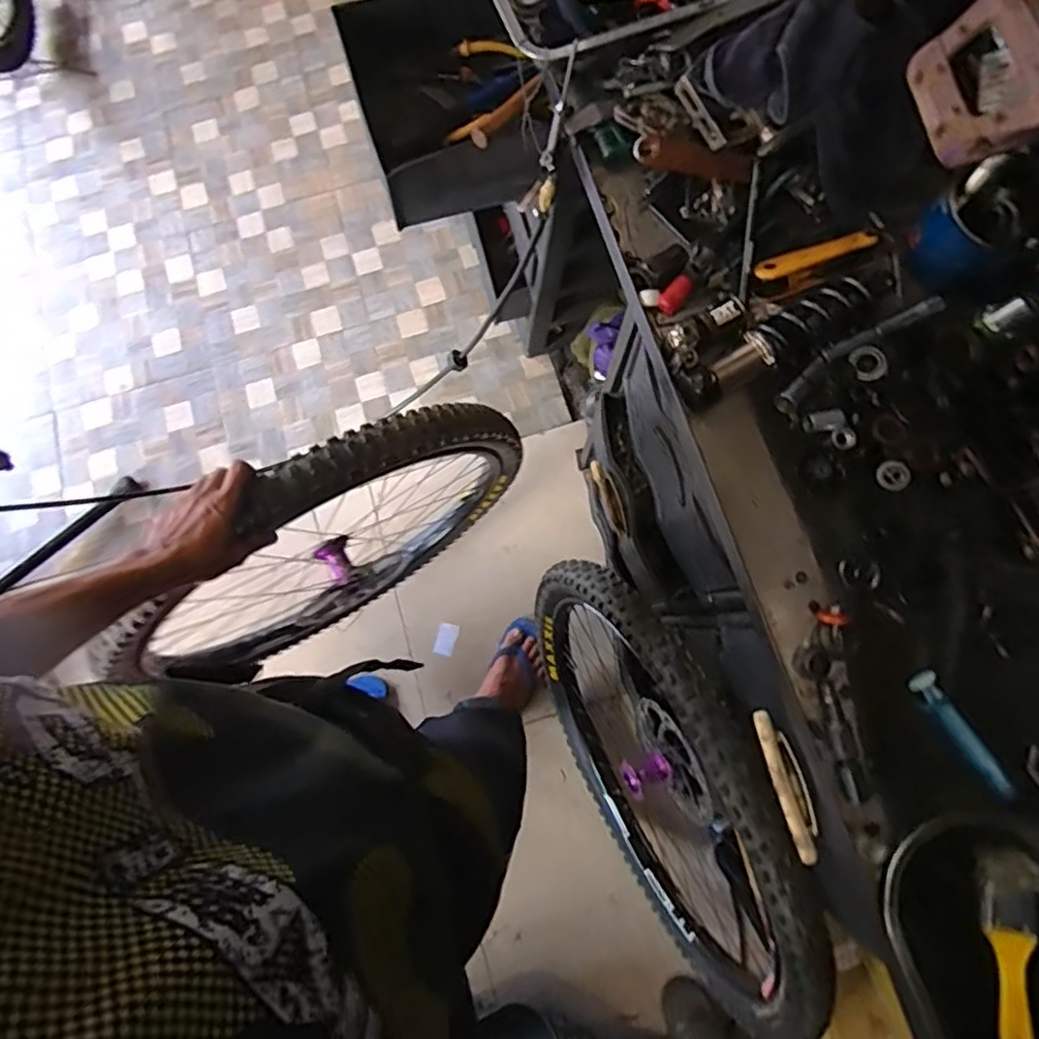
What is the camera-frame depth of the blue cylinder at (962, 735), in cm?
55.2
